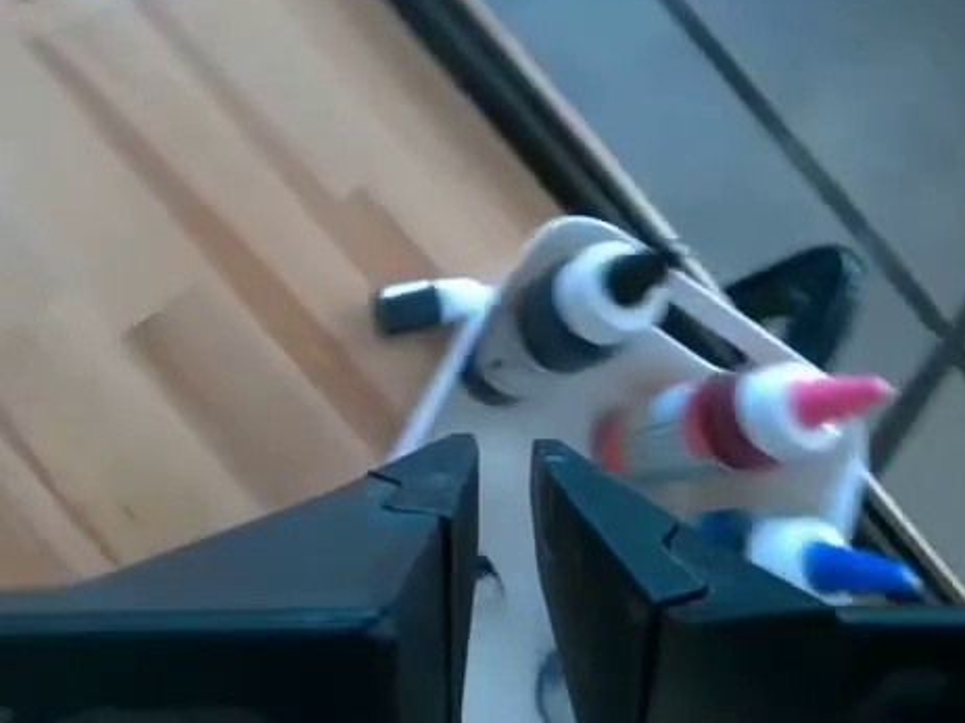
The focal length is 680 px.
The gripper is lined up with the small bottle seen at 594,297 once it moves 3.0 cm to the right and 0.3 cm up.
Looking down the gripper's axis, the fingertips are behind the small bottle seen at 594,297 by 8.6 cm.
